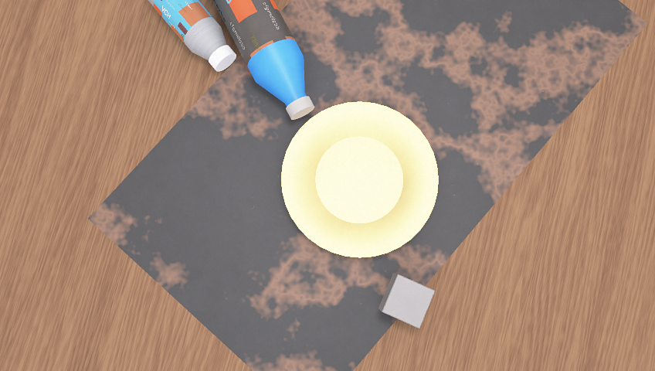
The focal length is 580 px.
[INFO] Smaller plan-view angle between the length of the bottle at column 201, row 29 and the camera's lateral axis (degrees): 50
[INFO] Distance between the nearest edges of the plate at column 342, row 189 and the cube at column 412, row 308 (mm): 24
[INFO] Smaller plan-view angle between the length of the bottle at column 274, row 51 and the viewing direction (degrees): 28
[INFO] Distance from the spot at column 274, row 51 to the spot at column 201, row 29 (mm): 92
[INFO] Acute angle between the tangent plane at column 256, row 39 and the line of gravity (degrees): 73
